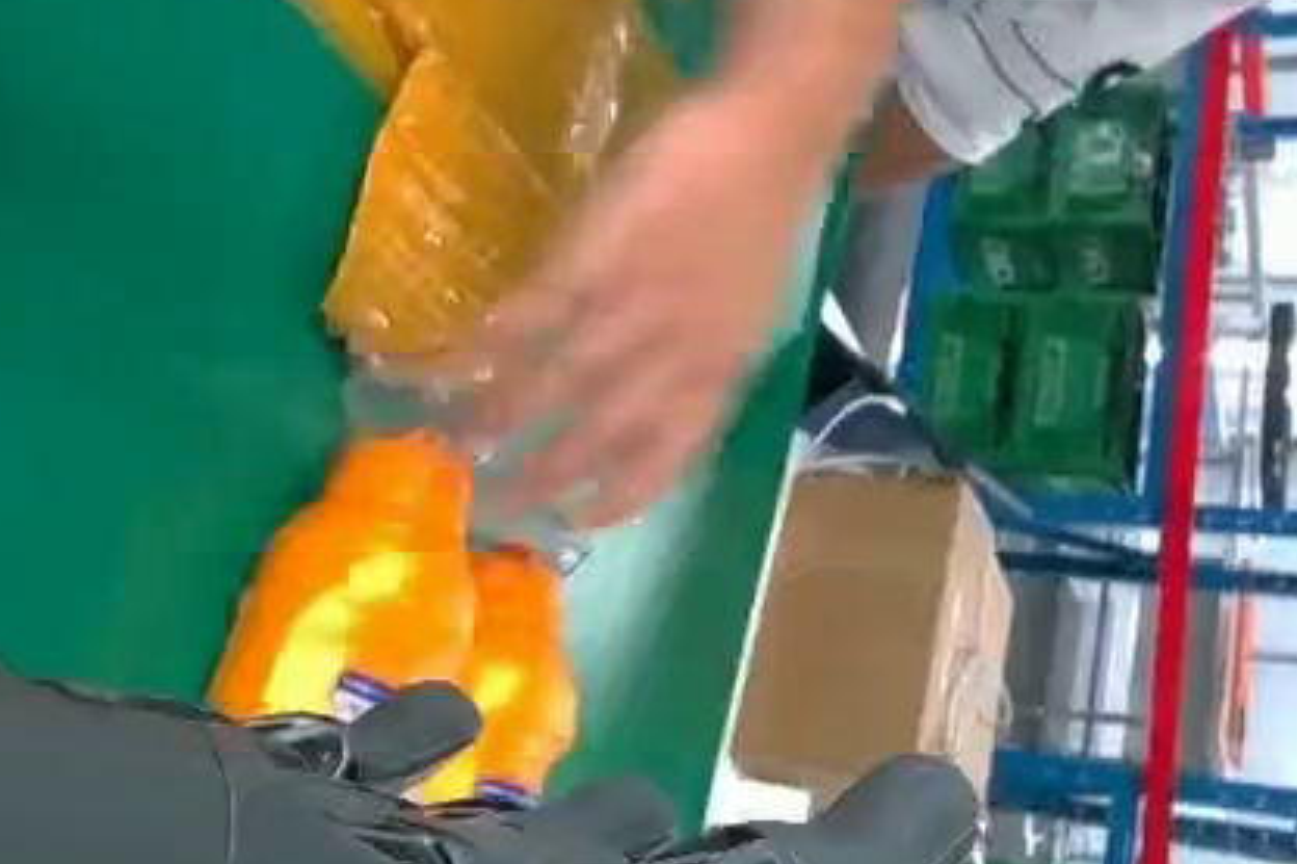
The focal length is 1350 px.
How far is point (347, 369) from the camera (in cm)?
51.2
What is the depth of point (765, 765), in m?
0.865
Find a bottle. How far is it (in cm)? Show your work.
Location: (360, 600)
Endpoints: (257, 575), (472, 575)
Size in pixels = 472 − 257 = 215 px
True size ≈ 7.5 cm
Depth = focal length × true size / size in pixels = 1350 × 7.5 / 215 = 47.1 cm
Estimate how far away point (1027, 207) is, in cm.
284.0
